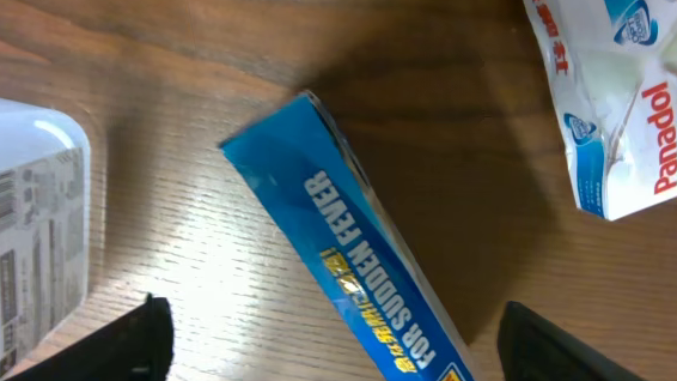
Q: Tell me the sideways offset of the blue packet at (292, 158) relative to the end effector. I need it in millimetres. Number only. Count right as positive.
A: -10
Q: Tell me the sideways offset of the white packet at (608, 18) relative to the end effector. I need it in millimetres. Number only. Count right as positive.
A: 103
Q: Along the line the hand is pointing, how far ahead of the fingertips does the white packet at (608, 18) lie in millimetres? Number only.
A: 88
Q: How far in the gripper's pointing direction does the blue packet at (292, 158) lie beyond the fingertips in millimetres? Number only.
A: 12
